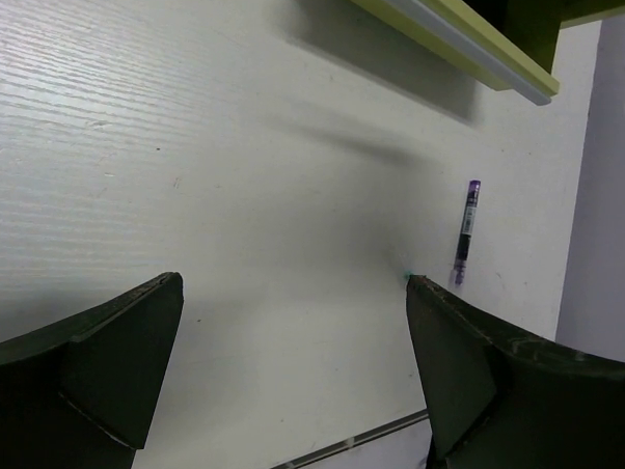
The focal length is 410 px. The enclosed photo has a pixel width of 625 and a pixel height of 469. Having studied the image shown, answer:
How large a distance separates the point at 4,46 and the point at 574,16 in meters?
0.423

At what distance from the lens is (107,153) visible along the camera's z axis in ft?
0.677

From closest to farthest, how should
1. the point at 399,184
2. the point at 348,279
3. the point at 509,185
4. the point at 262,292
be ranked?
the point at 262,292 → the point at 348,279 → the point at 399,184 → the point at 509,185

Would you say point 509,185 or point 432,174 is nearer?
point 432,174

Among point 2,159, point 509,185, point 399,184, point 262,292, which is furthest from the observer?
point 509,185

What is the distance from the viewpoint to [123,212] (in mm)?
214

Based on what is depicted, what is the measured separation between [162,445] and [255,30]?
0.859 feet

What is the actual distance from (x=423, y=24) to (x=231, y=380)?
0.260 meters

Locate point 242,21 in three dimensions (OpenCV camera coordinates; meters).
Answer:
(-0.043, -0.129, 0.246)

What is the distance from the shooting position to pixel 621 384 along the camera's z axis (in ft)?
0.156

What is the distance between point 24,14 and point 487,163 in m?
0.423

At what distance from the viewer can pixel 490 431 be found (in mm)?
81

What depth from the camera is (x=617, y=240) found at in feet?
2.094

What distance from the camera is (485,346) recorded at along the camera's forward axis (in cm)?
8.3

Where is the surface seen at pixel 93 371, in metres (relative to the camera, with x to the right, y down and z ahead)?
(-0.048, 0.030, 0.089)

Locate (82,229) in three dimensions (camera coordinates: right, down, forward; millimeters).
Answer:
(-116, -2, 203)

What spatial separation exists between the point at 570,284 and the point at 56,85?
2.475ft

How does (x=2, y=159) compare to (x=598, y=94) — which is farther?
(x=598, y=94)

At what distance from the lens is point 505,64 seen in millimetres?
306

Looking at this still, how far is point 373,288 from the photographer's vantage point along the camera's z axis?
13.89 inches

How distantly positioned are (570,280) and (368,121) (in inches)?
21.67

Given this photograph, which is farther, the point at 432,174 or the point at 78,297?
the point at 432,174

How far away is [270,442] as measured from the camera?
298 mm
